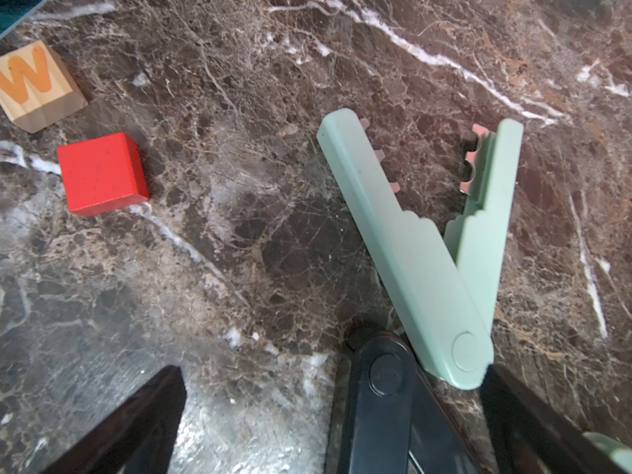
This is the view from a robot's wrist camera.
Operator: Sweeping your eyes across this photo in one direction, from which side, left or right, should you start so that the red block at (102, 170) is seen before the dark brown marble-look slab at (610, 42)?
Robot: left
Operator: A curtain is raised over the photo from its bottom edge. Which of the red block at (102, 170) or the dark brown marble-look slab at (610, 42) gets covered first?
Robot: the red block
Operator: Suppose the photo is turned upside down. Does the dark brown marble-look slab at (610, 42) end up nearer the bottom than the red block at (102, 170)?
Robot: yes
Operator: Would taping a card over the right half of the image leave the red block at (102, 170) mostly uncovered?
Robot: yes
